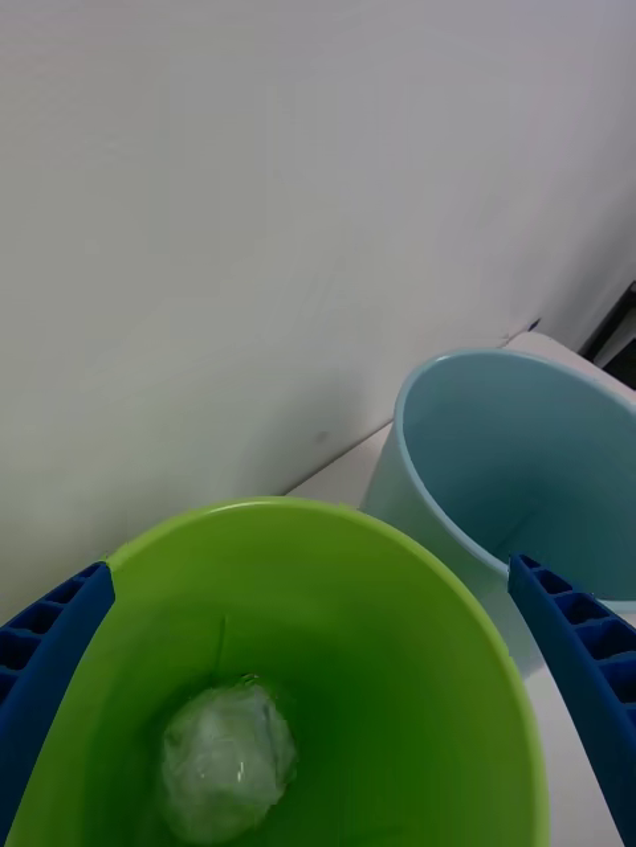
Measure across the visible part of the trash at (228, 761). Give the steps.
True span ≈ 7.6 cm
Opposite edges: (162, 782), (294, 741)
Span in pixels = √((294 − 162)² + (782 − 741)²) = 138 px
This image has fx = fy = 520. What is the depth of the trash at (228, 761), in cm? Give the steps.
Depth = focal length × true span / span in pixels = 520 × 7.6 / 138 = 28.6 cm
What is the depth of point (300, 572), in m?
0.243
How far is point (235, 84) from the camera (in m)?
0.211
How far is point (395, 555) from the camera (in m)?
0.214
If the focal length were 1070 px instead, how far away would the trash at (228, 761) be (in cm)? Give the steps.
Depth = focal length × true span / span in pixels = 1070 × 7.6 / 138 = 58.9 cm
